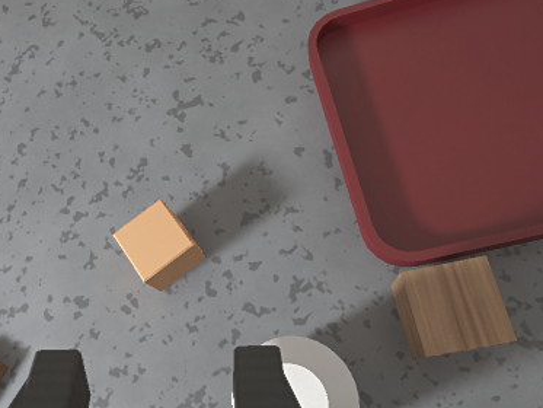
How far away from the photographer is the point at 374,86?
1.267 feet

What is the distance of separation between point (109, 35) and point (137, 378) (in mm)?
274

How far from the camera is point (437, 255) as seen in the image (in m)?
0.331

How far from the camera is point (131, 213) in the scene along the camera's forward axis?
0.376 metres

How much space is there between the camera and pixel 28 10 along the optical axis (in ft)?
1.461

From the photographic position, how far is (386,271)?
34.8cm

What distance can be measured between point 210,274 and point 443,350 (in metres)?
0.149

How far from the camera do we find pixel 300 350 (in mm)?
244

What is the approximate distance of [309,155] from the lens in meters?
0.378

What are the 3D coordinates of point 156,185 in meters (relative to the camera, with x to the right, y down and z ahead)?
(-0.084, -0.013, 0.381)

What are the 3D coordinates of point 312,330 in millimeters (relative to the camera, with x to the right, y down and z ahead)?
(25, 80, 340)

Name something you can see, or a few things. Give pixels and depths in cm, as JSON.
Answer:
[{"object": "cube", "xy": [452, 308], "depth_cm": 29.4}, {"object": "tray", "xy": [495, 105], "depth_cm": 37.4}, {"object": "bottle", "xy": [315, 392], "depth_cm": 21.2}]

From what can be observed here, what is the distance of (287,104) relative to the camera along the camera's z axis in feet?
1.285

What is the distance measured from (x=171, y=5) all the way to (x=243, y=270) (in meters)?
0.232
